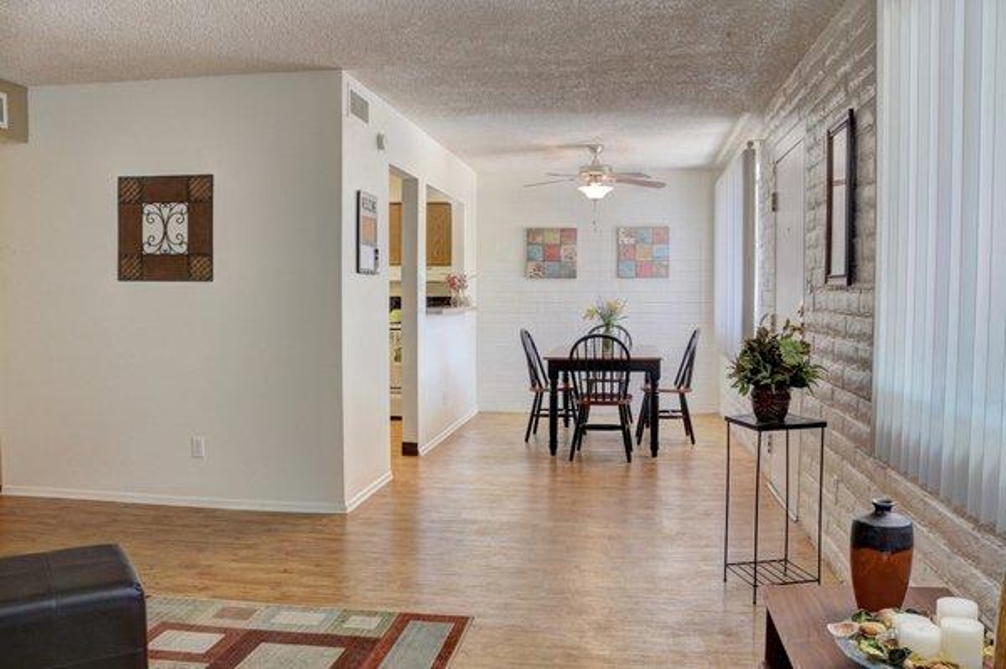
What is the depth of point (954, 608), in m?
1.67
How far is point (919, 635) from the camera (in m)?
1.57
